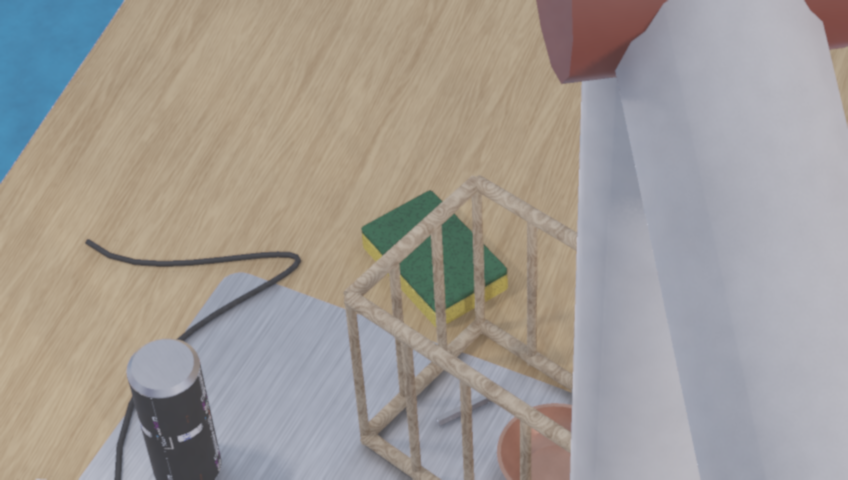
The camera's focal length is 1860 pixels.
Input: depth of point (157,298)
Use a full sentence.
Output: The photo places point (157,298) at a depth of 5.1 feet.
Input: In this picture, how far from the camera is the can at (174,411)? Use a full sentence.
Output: The photo places the can at (174,411) at a depth of 4.4 feet.
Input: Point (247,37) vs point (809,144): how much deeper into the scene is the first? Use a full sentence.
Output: From the viewpoint, point (247,37) is farther than point (809,144) by approximately 3.7 feet.
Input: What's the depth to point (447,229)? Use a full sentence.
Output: The depth of point (447,229) is 5.1 feet.
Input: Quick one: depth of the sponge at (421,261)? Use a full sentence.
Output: In camera coordinates, the sponge at (421,261) has a depth of 5.0 feet.
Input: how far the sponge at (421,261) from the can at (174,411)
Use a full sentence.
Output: The segment joining the sponge at (421,261) and the can at (174,411) has a length of 0.9 feet.
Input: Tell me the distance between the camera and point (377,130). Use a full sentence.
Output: From the lens, point (377,130) is about 5.5 feet away.
